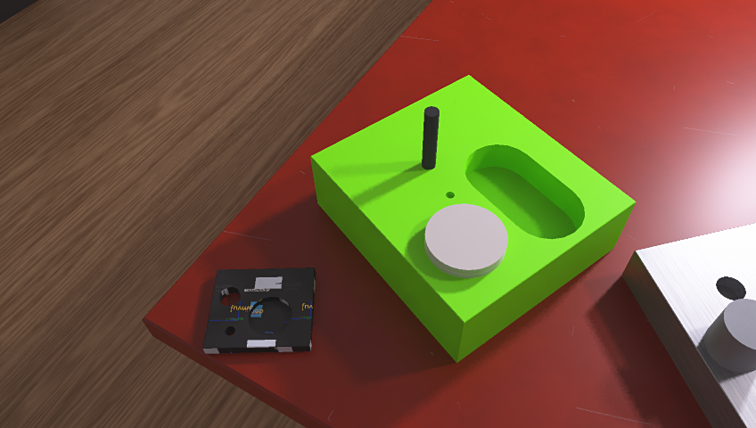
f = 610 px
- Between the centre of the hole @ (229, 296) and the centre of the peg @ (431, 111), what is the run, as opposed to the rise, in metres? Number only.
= 0.17
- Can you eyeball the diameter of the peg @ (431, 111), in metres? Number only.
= 0.01
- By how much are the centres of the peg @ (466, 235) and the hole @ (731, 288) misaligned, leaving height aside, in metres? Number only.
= 0.18
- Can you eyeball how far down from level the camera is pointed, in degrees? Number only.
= 51
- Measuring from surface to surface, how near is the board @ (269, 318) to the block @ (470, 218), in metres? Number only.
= 0.04
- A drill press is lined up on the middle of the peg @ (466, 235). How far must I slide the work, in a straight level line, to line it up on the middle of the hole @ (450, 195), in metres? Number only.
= 0.04
